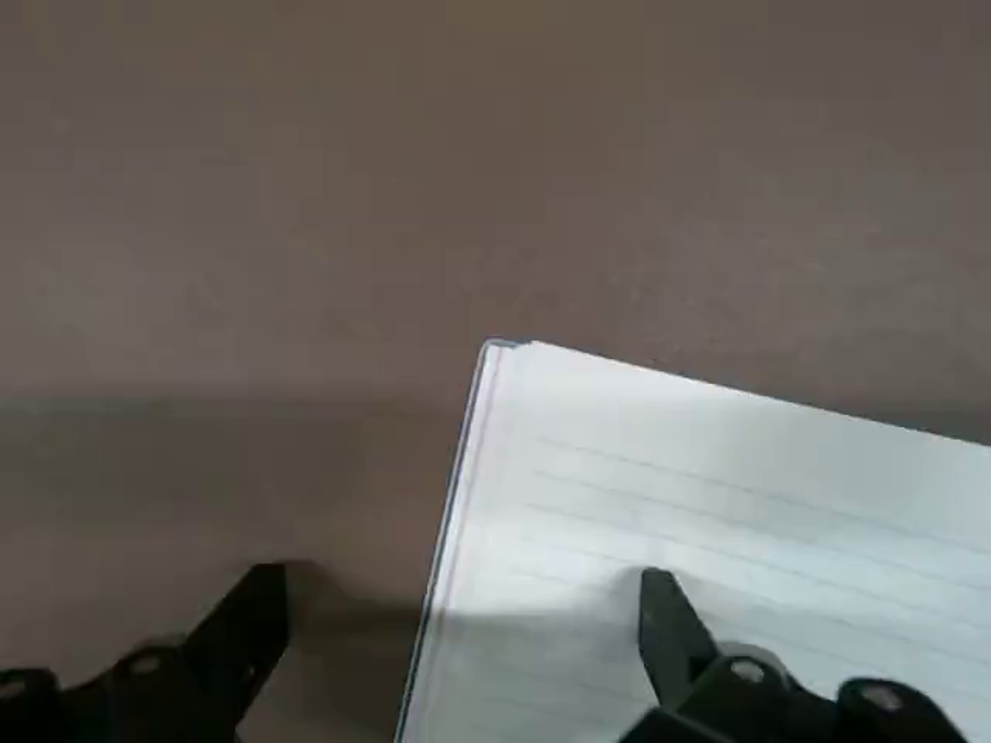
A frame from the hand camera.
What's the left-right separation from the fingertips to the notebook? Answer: right by 84 millimetres
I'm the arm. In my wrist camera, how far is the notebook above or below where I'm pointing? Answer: up by 16 millimetres
